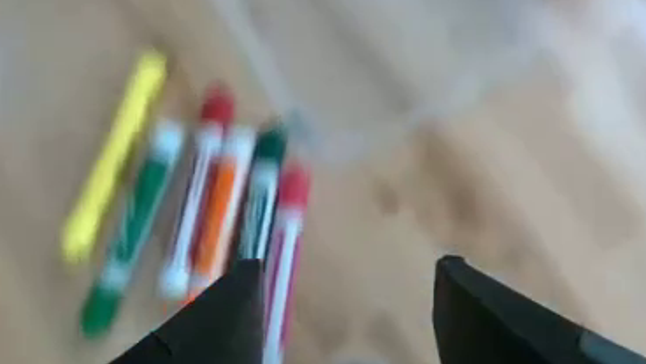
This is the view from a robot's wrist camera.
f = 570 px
Input: Pick the one farther from the gripper's fingertips: the orange marker at (230, 171) or the yellow marker at (144, 83)?
Output: yellow marker
Input: Would the teal marker at (144, 197) be close enough for the gripper fingertips to reach if they can move at most 6 in in a straight line? True or false?
Output: false
